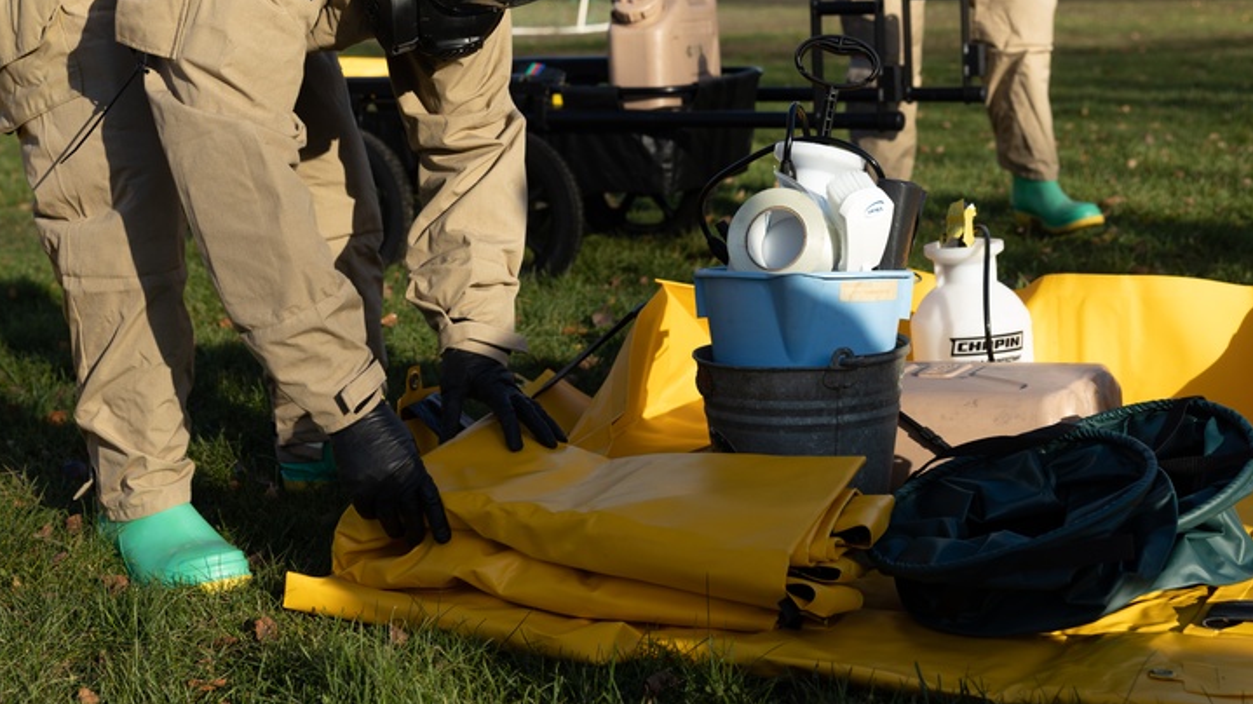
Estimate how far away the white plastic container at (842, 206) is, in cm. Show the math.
Edges: (794, 140), (879, 268)
Real size ≈ 31.1 cm
Size in pixels = √((879 - 794)² + (268 - 140)²) = 154 px
Focal length ≈ 1700 px
Depth = focal length × real size / size in pixels = 1700 × 31.1 / 154 = 343.3 cm
